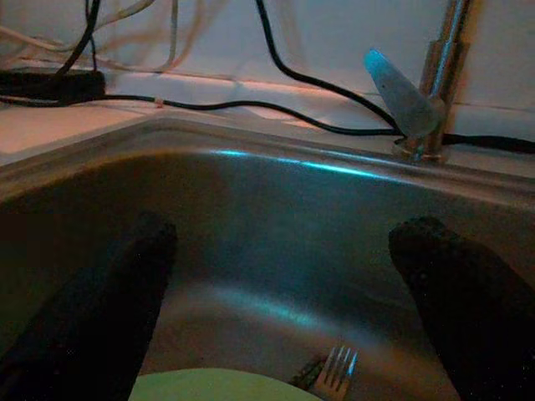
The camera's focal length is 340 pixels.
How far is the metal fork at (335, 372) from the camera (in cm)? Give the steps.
Physical span: about 2.3 cm
Edges: (324, 367), (350, 380)
Apparent span = sqrt((350 - 324)^2 + (380 - 367)^2) = 29 px
Distance from the camera = focal length * physical span / apparent span = 340 * 2.3 / 29 = 27.0 cm
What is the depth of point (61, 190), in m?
0.246
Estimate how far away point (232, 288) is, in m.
0.342
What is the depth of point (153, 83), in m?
0.413
